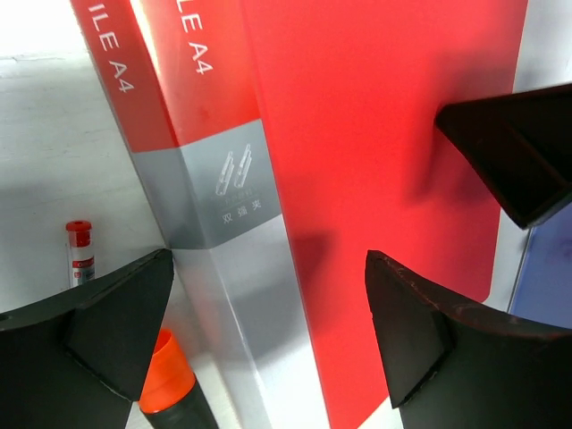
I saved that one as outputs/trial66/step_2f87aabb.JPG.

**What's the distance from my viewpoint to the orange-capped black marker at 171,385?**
15.5 centimetres

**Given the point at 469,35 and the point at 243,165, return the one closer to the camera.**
The point at 243,165

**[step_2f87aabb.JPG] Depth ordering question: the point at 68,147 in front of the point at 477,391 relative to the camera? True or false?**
False

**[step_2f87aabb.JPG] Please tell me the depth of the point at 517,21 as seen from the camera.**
21.4 centimetres

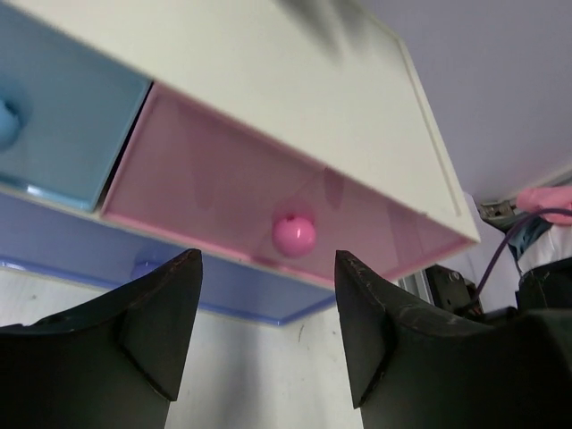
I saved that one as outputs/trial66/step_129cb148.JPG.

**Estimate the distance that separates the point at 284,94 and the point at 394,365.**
9.7 centimetres

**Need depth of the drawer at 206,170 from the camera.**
12.6 centimetres

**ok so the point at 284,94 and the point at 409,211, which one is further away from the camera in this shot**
The point at 409,211

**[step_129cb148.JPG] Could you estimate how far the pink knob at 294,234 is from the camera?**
15.6 centimetres

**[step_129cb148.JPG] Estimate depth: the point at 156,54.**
9.5 centimetres

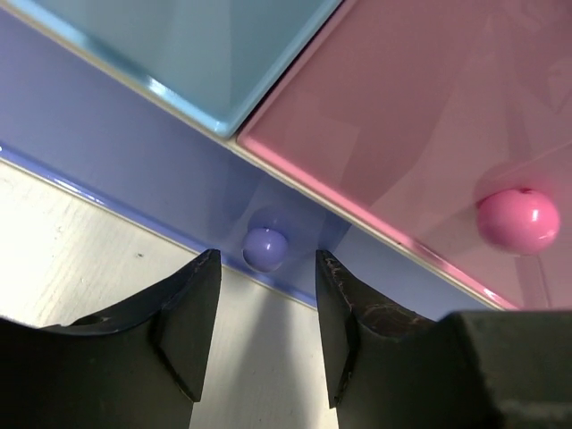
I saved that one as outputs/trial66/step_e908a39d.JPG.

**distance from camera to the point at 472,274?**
13.0 centimetres

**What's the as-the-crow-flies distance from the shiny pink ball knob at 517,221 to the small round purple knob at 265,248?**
8.3 centimetres

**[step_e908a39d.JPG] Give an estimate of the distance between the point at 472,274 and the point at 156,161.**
12.0 centimetres

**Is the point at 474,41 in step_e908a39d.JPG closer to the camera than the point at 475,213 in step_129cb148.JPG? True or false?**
True

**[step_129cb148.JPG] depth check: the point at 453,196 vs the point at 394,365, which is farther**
The point at 453,196

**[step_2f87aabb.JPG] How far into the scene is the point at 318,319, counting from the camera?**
18.9 centimetres

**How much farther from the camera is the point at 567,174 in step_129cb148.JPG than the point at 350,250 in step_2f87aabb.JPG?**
40.6 centimetres

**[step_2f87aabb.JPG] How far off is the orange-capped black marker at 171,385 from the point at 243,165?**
10.4 centimetres

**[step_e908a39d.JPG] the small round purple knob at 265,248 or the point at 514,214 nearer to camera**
The point at 514,214

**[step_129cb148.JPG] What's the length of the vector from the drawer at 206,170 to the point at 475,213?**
62.9 centimetres

